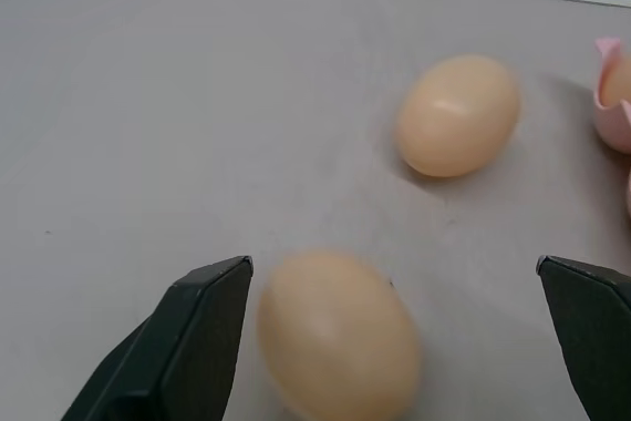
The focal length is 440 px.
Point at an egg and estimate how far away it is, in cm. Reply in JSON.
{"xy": [338, 340], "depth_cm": 10.1}
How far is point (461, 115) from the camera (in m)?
0.143
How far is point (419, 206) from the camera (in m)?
0.162
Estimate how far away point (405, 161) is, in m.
0.160
